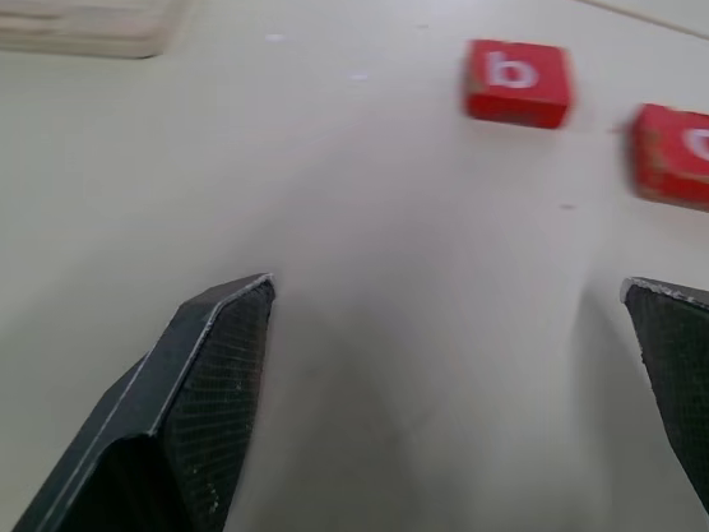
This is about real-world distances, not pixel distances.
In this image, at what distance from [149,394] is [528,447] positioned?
0.07 m

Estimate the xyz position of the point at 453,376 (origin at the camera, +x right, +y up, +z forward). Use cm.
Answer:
(2.0, -2.2, 10.1)

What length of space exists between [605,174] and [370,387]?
0.09 meters

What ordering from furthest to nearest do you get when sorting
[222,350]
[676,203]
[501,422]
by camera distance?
[676,203], [501,422], [222,350]

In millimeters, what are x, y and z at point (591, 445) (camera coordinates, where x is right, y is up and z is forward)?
(44, -34, 93)

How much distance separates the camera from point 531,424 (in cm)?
9.6

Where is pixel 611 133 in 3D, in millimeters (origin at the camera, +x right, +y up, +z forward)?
(78, 40, 149)

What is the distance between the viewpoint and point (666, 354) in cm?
8.5

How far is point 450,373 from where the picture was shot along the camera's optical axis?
0.333 feet

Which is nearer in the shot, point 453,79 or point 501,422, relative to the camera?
point 501,422

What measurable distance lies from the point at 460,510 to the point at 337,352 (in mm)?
37

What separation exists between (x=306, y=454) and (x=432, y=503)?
24 millimetres

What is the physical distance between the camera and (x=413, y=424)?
95mm

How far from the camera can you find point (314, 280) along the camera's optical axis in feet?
0.37

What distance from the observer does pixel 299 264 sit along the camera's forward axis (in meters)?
0.11

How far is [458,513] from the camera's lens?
86 millimetres

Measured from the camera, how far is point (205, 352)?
0.07m

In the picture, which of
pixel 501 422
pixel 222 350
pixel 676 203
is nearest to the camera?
pixel 222 350

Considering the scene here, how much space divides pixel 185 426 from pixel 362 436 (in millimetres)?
39

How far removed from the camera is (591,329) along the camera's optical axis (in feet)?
0.35

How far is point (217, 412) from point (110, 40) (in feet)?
0.48

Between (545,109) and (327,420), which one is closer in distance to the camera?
(327,420)
